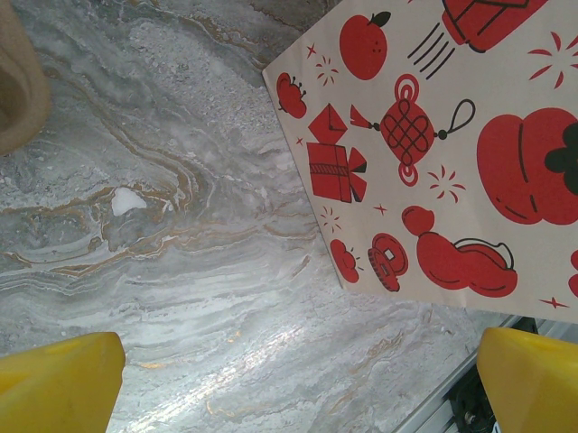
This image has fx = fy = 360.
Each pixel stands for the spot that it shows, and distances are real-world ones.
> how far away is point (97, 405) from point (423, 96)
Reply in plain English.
The estimated distance from point (97, 405) to point (423, 96) is 20 centimetres.
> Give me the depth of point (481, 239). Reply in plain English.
Point (481, 239) lies at roughly 21 centimetres from the camera.
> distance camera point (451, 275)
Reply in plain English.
The scene depth at point (451, 275) is 23 centimetres.
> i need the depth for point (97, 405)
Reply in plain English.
Point (97, 405) is at a depth of 8 centimetres.
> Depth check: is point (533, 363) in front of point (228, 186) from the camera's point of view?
Yes
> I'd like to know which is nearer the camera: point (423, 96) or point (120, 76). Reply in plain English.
In the depth comparison of point (423, 96) and point (120, 76), the closer one is point (423, 96).
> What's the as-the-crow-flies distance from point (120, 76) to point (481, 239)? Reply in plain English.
The 3D distance between point (120, 76) and point (481, 239) comes to 26 centimetres.
